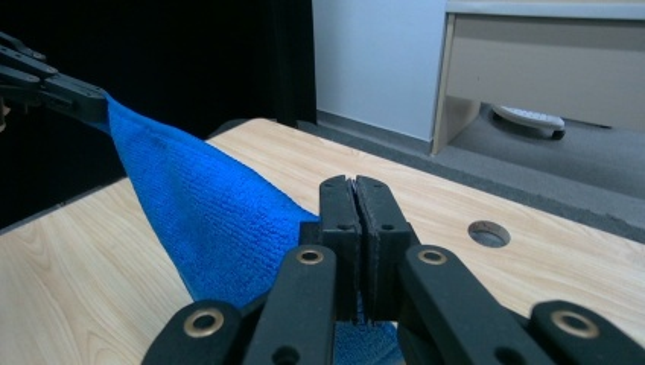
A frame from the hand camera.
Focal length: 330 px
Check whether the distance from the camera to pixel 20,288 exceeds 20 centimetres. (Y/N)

Y

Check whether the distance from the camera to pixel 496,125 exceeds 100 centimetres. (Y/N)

Y

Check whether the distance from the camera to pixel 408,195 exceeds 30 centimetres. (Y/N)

Y

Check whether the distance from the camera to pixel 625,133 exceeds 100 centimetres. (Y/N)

Y

